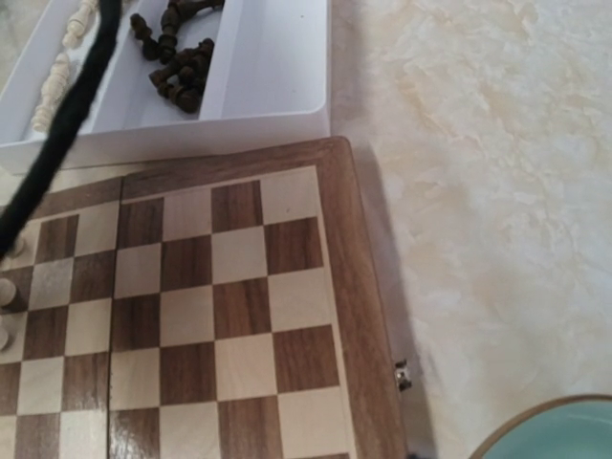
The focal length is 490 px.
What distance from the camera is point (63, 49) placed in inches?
16.65

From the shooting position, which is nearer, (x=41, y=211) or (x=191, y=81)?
(x=41, y=211)

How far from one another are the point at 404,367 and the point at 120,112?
0.914ft

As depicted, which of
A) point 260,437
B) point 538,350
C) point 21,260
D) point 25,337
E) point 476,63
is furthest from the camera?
point 476,63

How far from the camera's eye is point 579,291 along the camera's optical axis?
24.6 cm

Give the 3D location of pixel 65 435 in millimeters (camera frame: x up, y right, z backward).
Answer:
(-106, -122, -227)

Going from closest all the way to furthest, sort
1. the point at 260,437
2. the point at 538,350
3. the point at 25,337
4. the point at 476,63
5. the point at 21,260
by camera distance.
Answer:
the point at 260,437, the point at 538,350, the point at 25,337, the point at 21,260, the point at 476,63

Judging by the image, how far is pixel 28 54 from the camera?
380 mm

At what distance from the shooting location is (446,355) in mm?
243

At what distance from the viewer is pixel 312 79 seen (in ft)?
1.132

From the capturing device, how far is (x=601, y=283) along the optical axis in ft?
0.806

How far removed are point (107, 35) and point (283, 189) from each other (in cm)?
26.2

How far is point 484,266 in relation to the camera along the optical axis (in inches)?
10.34

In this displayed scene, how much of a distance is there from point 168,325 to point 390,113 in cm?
19.7

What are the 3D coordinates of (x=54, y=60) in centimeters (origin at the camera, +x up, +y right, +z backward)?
(15.8, -23.0, -41.2)

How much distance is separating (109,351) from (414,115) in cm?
23.9

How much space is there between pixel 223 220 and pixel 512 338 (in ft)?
0.557

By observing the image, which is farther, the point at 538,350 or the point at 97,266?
the point at 97,266

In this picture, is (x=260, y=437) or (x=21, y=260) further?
(x=21, y=260)

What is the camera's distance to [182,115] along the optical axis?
350 millimetres

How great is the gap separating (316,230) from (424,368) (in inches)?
3.60

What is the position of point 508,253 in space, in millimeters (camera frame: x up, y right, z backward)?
(-14, 117, -263)

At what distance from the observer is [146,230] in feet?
0.911
